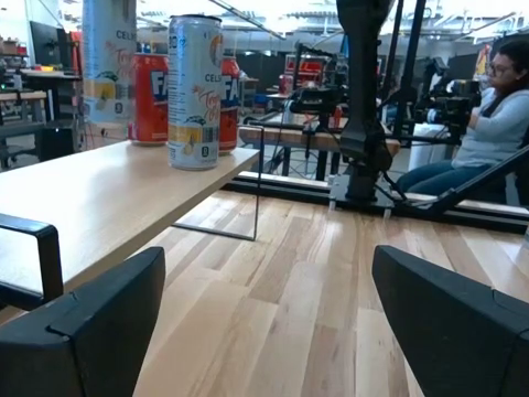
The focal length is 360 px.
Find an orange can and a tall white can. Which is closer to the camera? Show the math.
Orange can: at (229, 137), depth ≈ 47.1 cm
Tall white can: at (99, 87), depth ≈ 38.7 cm
Compare the depths: 38.7 < 47.1
Closer to the camera: tall white can
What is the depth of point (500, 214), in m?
0.700
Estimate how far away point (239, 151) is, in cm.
50.3
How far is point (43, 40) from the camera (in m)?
4.074
